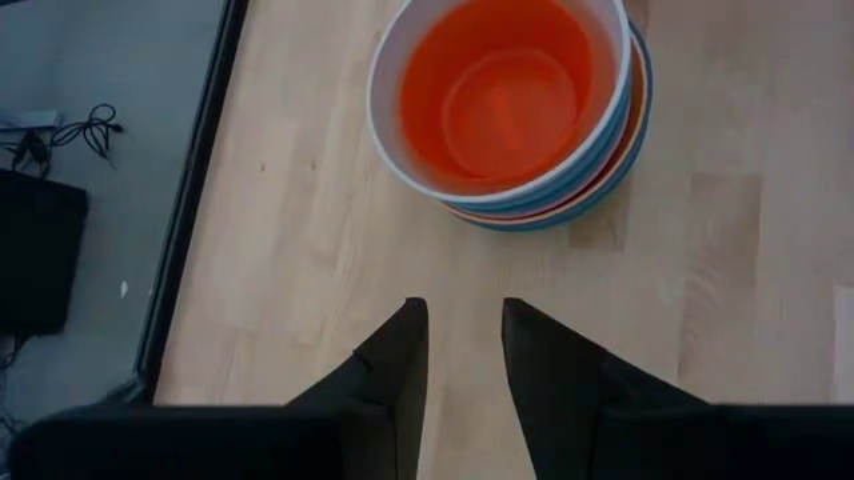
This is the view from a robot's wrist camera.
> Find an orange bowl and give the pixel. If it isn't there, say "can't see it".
(507, 92)
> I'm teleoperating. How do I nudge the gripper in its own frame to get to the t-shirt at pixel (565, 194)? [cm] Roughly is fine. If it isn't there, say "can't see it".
can't see it
